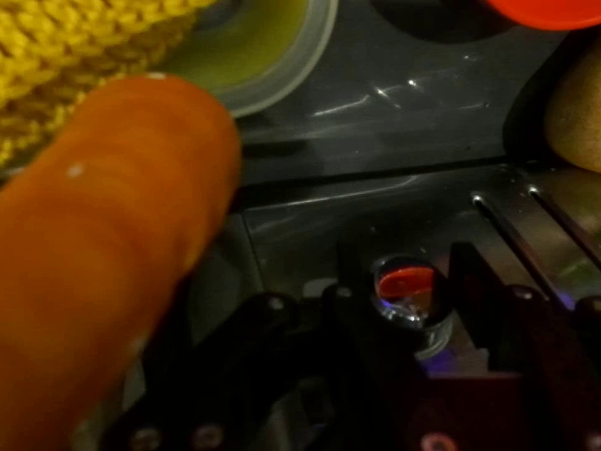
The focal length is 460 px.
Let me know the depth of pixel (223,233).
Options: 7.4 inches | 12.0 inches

7.4 inches

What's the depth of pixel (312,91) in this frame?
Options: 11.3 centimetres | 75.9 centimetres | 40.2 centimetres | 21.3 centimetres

21.3 centimetres

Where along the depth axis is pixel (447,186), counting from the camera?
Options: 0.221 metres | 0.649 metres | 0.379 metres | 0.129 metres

0.221 metres

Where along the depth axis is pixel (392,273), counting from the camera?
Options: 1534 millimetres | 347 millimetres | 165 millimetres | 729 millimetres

165 millimetres

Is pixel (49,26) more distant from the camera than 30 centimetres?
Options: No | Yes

No

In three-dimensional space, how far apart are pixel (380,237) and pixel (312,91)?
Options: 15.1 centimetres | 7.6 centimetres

7.6 centimetres

